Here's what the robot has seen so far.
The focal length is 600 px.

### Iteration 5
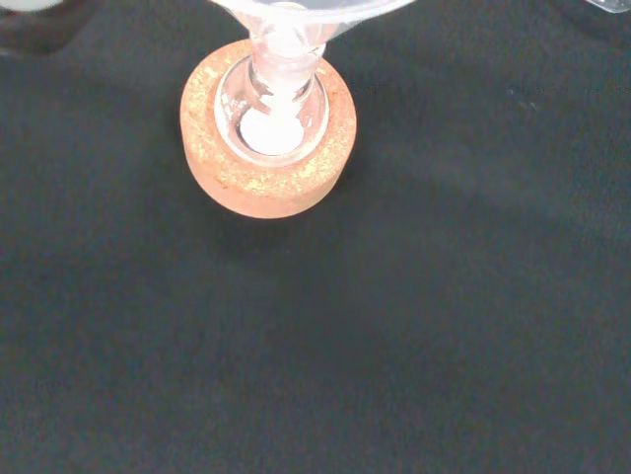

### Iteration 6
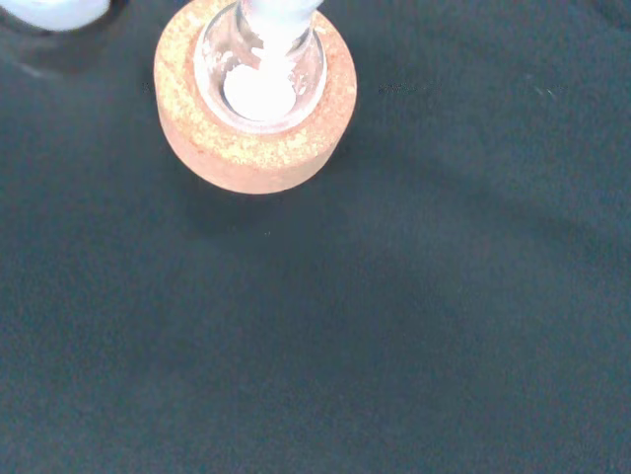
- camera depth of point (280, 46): 0.204 meters

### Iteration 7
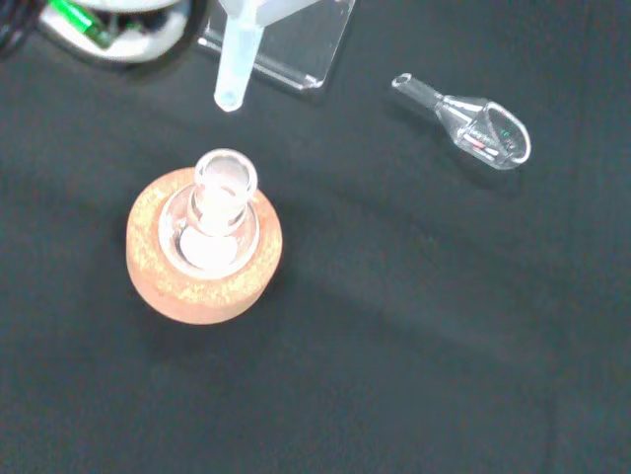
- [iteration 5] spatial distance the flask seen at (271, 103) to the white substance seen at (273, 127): 0.016 meters
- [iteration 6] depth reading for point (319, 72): 0.233 meters
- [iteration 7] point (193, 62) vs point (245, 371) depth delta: 0.068 meters
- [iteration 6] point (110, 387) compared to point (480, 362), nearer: point (110, 387)
